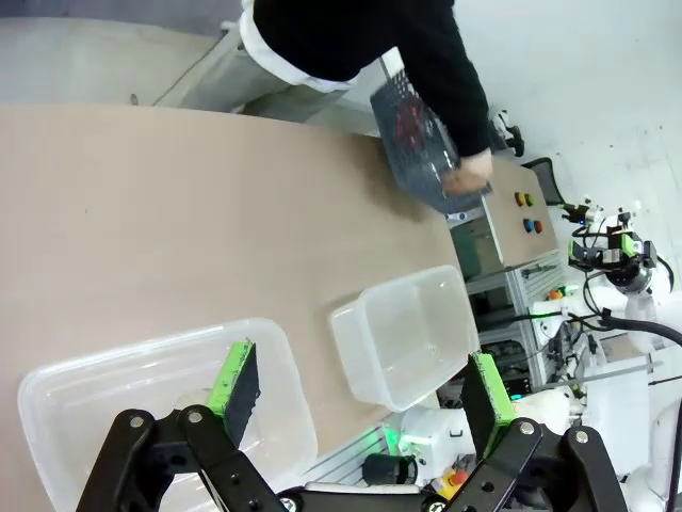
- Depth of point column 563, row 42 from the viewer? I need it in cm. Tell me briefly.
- Close to 172cm.
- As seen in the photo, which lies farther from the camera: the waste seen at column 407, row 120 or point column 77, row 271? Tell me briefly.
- The waste seen at column 407, row 120, by depth.
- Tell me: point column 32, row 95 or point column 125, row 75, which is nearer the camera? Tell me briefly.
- point column 32, row 95
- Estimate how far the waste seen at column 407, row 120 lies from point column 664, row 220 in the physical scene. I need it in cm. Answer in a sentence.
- I get 202cm.
